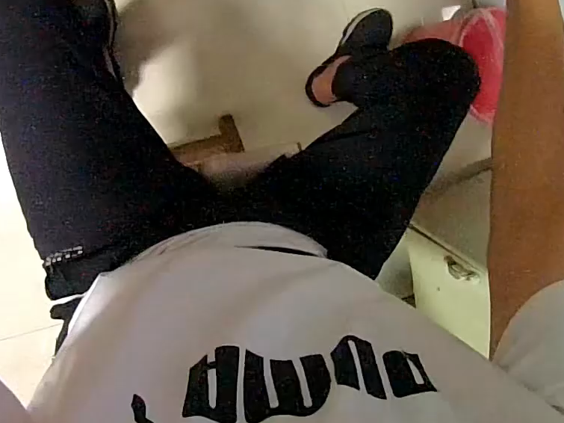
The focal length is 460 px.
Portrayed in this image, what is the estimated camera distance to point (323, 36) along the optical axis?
1025 millimetres

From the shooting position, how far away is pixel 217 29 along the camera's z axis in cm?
97.7

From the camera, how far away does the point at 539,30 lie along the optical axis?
0.333 m

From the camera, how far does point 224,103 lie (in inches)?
39.31

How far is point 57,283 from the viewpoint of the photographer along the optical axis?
1.512 feet

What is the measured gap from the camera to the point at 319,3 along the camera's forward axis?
1.010 meters
